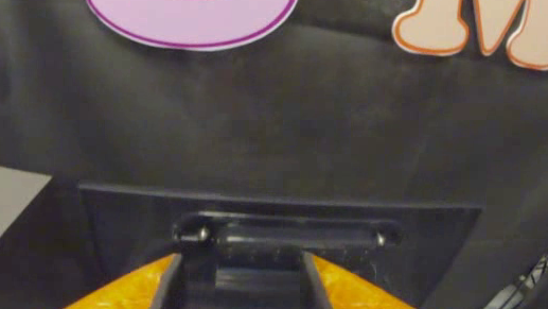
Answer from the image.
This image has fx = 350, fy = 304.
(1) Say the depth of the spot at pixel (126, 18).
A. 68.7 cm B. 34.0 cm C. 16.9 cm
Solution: B
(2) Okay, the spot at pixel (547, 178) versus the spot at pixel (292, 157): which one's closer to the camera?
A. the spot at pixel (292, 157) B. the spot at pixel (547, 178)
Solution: A
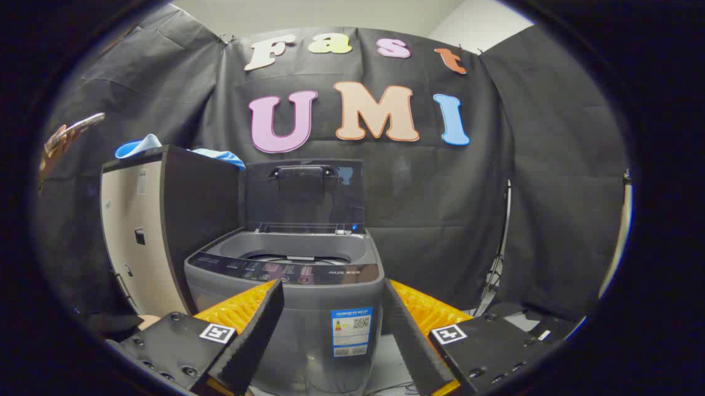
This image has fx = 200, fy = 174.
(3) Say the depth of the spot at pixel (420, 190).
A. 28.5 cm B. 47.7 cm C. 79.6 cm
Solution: C
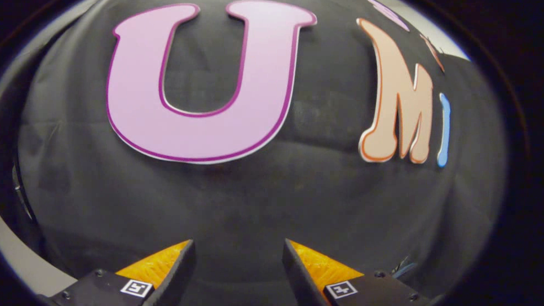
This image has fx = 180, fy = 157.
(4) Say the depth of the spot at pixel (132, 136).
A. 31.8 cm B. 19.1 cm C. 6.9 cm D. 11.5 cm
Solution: B
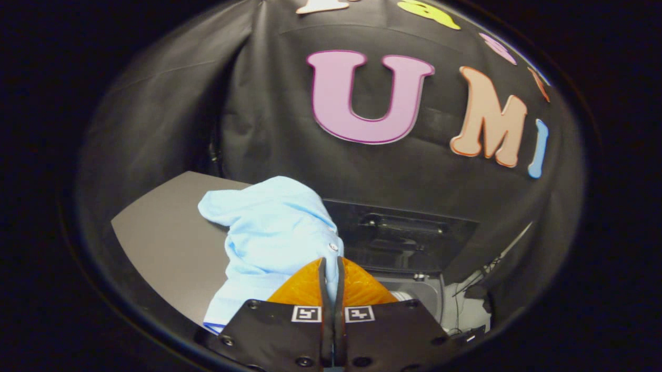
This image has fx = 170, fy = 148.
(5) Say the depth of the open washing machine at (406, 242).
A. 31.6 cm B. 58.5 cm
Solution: A
